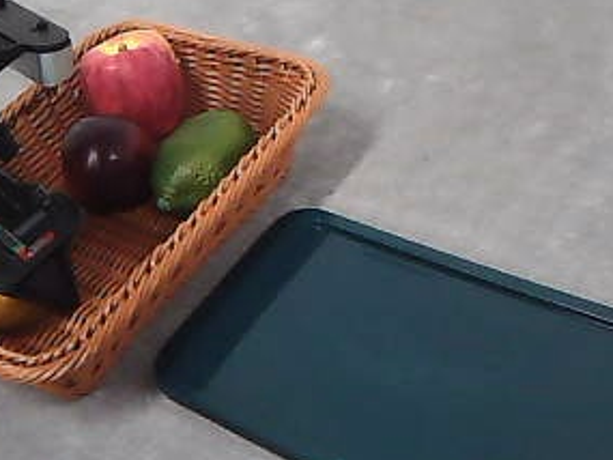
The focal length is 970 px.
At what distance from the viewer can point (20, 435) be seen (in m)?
0.52

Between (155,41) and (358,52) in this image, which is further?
(358,52)

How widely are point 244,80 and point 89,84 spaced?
0.10m

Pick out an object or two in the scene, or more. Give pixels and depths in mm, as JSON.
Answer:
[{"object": "red apple", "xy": [134, 76], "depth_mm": 636}, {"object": "wicker basket", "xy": [147, 289], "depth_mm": 513}]

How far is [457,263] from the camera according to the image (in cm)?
57.2

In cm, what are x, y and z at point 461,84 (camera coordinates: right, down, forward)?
(10.9, -10.2, 70.7)

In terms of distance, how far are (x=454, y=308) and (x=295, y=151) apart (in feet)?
0.60

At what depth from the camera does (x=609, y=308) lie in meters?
0.54

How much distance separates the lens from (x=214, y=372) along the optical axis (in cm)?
53.5

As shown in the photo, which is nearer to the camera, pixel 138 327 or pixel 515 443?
pixel 515 443

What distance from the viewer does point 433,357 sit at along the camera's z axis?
1.727ft

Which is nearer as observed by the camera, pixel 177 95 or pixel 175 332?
pixel 175 332

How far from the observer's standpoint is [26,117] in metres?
0.64

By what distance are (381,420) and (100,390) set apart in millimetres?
160

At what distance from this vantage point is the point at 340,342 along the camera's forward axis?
54.1 centimetres

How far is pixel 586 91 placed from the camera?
68.4 cm

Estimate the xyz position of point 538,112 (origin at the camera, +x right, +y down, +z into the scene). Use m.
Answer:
(0.154, -0.078, 0.672)

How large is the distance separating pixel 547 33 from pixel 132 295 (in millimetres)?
395
